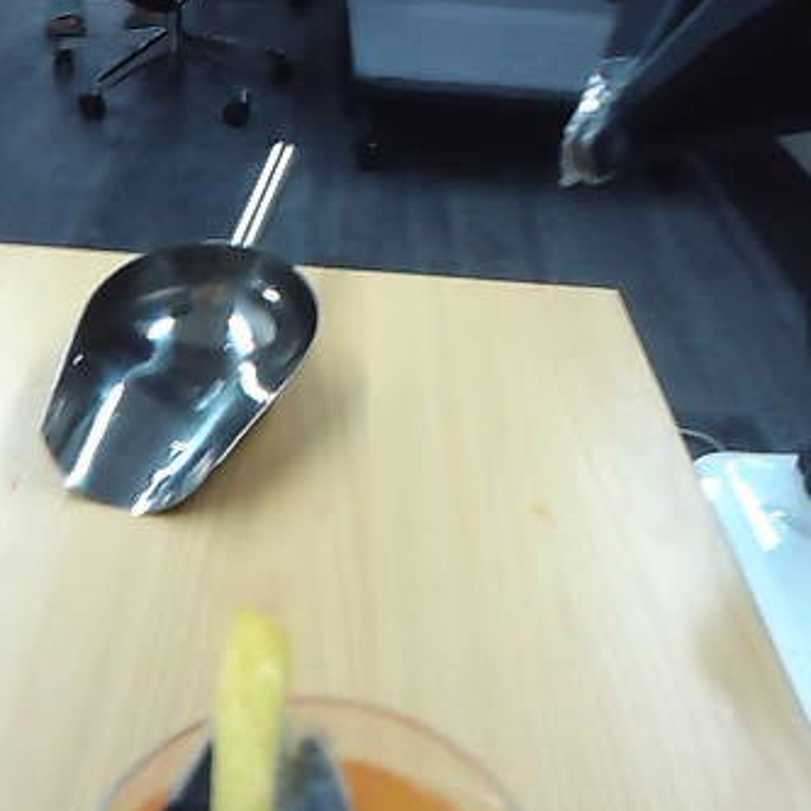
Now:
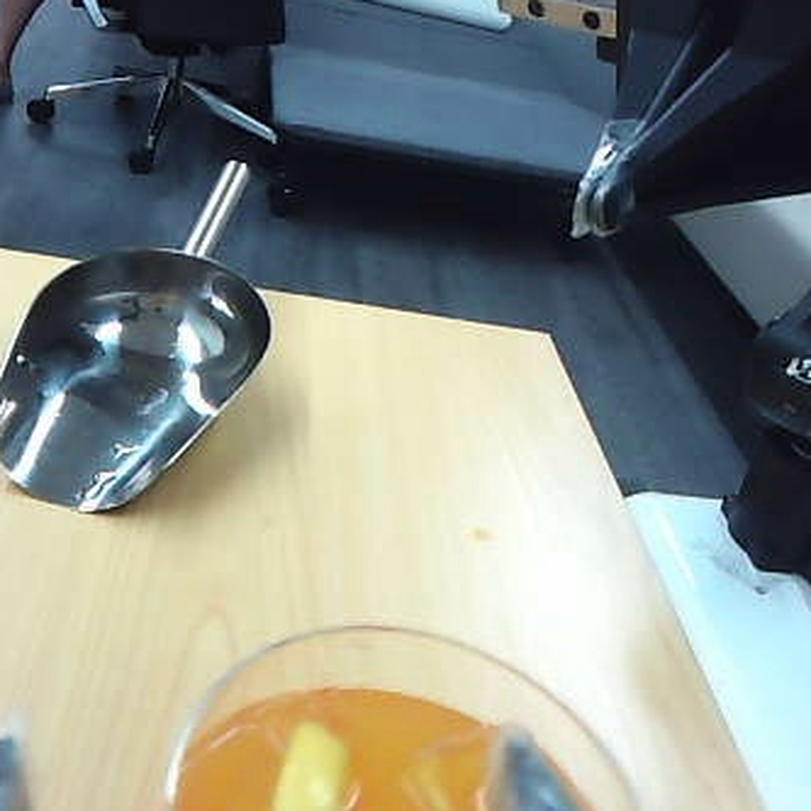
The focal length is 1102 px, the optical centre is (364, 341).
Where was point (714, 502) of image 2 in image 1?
[791, 458]
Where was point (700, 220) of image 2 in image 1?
[799, 143]
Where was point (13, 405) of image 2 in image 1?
[69, 410]
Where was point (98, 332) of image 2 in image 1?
[151, 330]
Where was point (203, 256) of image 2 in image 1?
[249, 245]
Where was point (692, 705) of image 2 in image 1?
[760, 680]
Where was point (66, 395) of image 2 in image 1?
[121, 396]
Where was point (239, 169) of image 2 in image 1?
[286, 151]
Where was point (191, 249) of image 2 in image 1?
[238, 238]
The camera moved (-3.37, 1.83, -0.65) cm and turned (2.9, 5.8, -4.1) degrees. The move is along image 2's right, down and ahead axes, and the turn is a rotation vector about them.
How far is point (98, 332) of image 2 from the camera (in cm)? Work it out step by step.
Same point in image 1: (151, 330)
Lens distortion: small
Corrected for the turn = (151, 330) rotated by (-2.9, -5.8, 4.1) degrees = (32, 367)
Parallax in x = 32 − 98 = -66 px
Pixels from centre = 32 − 364 = -332 px
Depth = (focal length × move right − pixels from centre × move ahead) ÷ parallax = (1102 × (-3.37) − (-332) × (-0.65)) ÷ (-66) = (-3713.74 − 215.8) ÷ (-66) = -3929.54 ÷ (-66) = 59.5 cm
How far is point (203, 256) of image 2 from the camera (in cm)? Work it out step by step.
Same point in image 1: (249, 245)
Lens distortion: small
Corrected for the turn = (249, 245) rotated by (-2.9, -5.8, 4.1) degrees = (141, 288)
Parallax in x = 141 − 203 = -62 px
Pixels from centre = 141 − 364 = -223 px
Depth = (focal length × move right − pixels from centre × move ahead) ÷ parallax = (1102 × (-3.37) − (-223) × (-0.65)) ÷ (-62) = (-3713.74 − 144.95) ÷ (-62) = -3858.69 ÷ (-62) = 62.2 cm
